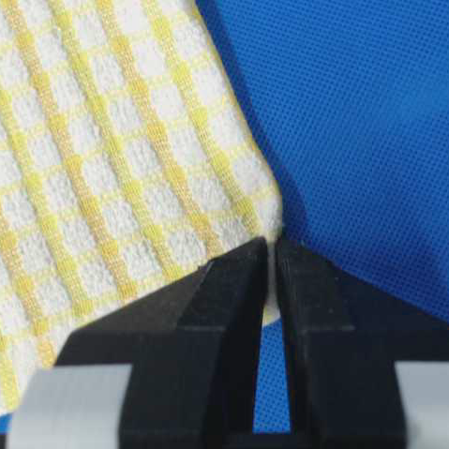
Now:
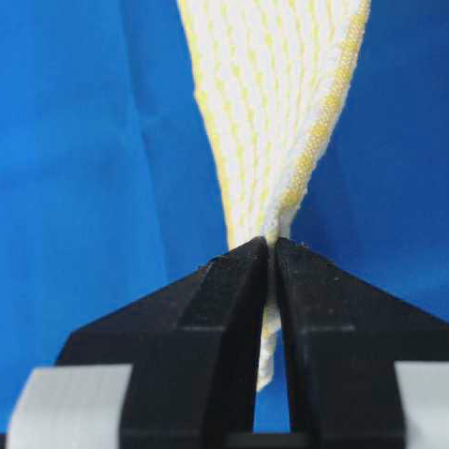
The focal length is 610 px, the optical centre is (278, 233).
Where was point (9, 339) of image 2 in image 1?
out of view
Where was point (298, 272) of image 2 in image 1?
on the gripper
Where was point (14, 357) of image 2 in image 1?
out of view
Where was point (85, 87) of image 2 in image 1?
out of view
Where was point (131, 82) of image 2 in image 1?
out of view
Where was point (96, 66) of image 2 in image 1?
out of view
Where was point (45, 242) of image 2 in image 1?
out of view
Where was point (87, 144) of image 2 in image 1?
out of view
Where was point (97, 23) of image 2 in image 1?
out of view
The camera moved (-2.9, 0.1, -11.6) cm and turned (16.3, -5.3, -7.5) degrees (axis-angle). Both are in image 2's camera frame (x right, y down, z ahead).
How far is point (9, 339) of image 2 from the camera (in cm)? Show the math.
Same point in image 1: out of view, so can't triangulate
Depth ≈ 32.0 cm
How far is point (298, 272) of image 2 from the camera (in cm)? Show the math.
Same point in image 1: it moves with the camera, so can't triangulate
Depth ≈ 11.8 cm
